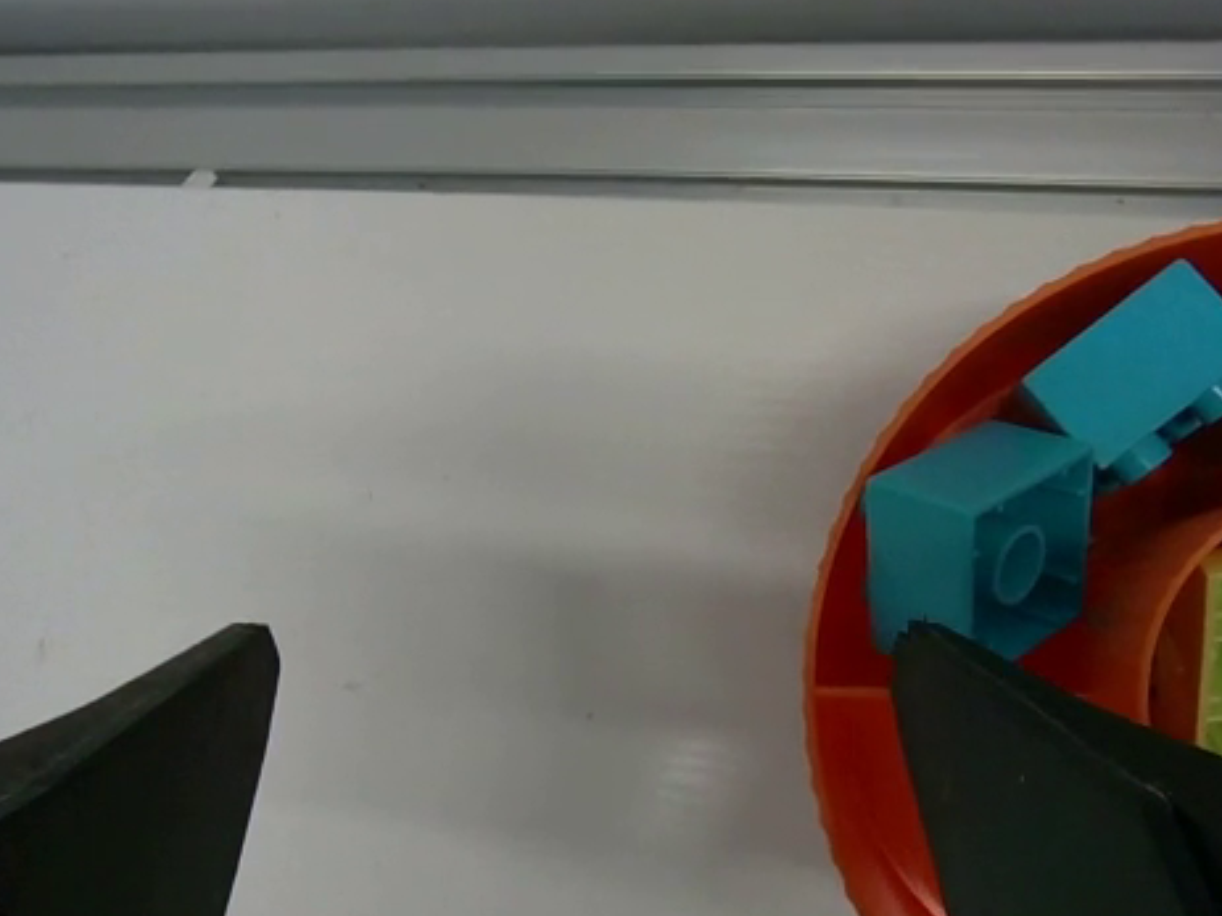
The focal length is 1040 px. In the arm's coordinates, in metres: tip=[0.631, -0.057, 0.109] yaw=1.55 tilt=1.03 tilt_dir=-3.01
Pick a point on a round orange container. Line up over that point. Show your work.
Round orange container: at (1128, 611)
Where the gripper would land: (694, 652)
Error right in the picture ~ 0.078 m
Error up in the picture ~ 0.005 m
Picture right, in the arm's axes = (cos(yaw), sin(yaw)) = (cos(1.55), sin(1.55)) = (0.021, 1.000)
Picture up, in the arm's axes = (-sin(yaw), cos(yaw)) = (-1.000, 0.021)
Move = error right * picture right + error up * picture up = 0.078 * (0.021, 1.000) + 0.005 * (-1.000, 0.021) = (-0.003, 0.078) m
New position = tip + move = (0.631, -0.057) + (-0.003, 0.078) = (0.628, 0.021) m
Distance to move = sqrt((-0.003)**2 + 0.078**2) = 0.078 m
Lined up to begin with (within 0.02 m)? 0.078 >= 0.02, so no
